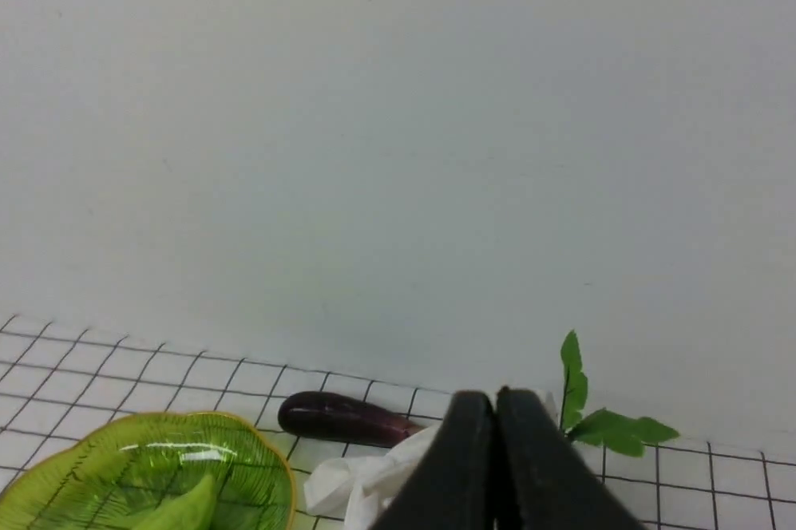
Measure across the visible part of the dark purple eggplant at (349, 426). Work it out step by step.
Real size ≈ 4.0 cm
Edge pixels: (347, 442), (353, 398)
Size in pixels = √((353 − 347)² + (442 − 398)²) = 44 px
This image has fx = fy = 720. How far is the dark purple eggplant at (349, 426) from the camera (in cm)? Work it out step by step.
Depth = focal length × real size / size in pixels = 720 × 4.0 / 44 = 65.5 cm
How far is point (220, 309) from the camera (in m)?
0.73
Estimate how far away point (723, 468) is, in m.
0.66
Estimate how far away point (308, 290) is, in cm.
68.6
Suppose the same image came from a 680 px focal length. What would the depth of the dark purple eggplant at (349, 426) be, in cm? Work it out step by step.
Depth = focal length × real size / size in pixels = 680 × 4.0 / 44 = 61.8 cm
